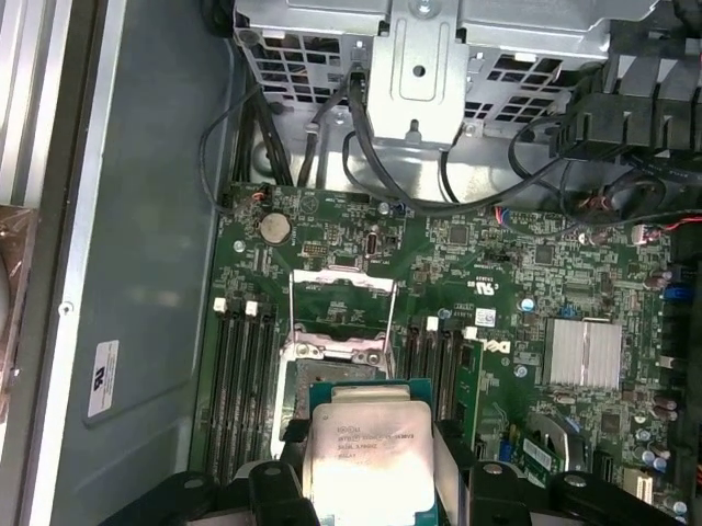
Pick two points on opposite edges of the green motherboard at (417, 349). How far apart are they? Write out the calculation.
Real size ≈ 30.2 cm
Edges: (205, 329), (659, 373)
Size in pixels = √((659 − 205)² + (373 − 329)²) = 456 px
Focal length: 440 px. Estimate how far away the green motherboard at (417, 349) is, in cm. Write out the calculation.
Distance = focal length × real size ÷ size in pixels = 440 × 30.2 ÷ 456 = 29.1 cm
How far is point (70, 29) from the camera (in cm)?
15.1
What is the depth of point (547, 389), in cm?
28.4
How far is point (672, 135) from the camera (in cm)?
22.1
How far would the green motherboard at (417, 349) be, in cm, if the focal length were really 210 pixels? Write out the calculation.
Distance = focal length × real size ÷ size in pixels = 210 × 30.2 ÷ 456 = 13.9 cm
